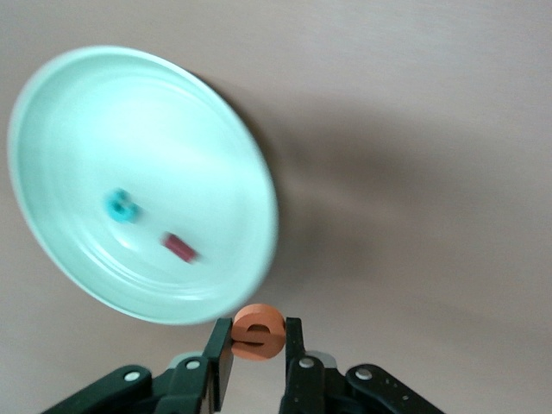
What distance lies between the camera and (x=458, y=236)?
0.213 metres

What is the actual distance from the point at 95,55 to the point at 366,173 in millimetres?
179

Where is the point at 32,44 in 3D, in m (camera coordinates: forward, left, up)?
(0.231, 0.171, 0.116)

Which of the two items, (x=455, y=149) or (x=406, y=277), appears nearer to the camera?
(x=455, y=149)

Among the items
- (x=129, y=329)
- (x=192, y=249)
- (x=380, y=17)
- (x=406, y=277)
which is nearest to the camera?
(x=380, y=17)

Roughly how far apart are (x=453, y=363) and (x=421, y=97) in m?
0.195

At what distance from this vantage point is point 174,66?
18.8 cm

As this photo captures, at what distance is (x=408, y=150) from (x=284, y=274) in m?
0.124

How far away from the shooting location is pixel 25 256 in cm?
31.1

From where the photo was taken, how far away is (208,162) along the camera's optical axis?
230 millimetres

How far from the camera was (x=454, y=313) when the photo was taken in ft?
0.764

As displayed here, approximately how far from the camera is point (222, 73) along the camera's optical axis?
20.9 cm

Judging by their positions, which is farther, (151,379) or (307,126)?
(307,126)

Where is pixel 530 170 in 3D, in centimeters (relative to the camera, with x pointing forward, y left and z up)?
(19.0, -14.4, 2.3)

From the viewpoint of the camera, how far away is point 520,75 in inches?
6.87

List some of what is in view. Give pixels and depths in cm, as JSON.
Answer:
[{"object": "green plate", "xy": [52, 103], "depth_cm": 22.8}]

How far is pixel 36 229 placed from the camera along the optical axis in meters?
0.259

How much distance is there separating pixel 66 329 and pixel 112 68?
0.886 ft
